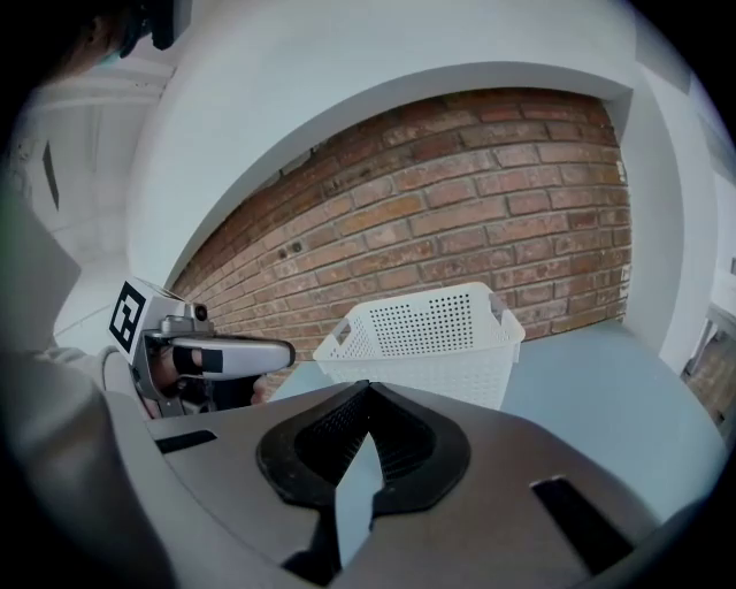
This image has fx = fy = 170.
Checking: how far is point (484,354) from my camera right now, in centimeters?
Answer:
about 20.4 cm
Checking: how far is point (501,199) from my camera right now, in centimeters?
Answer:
about 31.5 cm
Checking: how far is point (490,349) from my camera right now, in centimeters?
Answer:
about 19.8 cm
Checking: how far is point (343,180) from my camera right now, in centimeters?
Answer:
about 40.4 cm
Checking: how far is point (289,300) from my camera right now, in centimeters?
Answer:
about 61.4 cm
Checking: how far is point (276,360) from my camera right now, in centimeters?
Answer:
about 13.3 cm
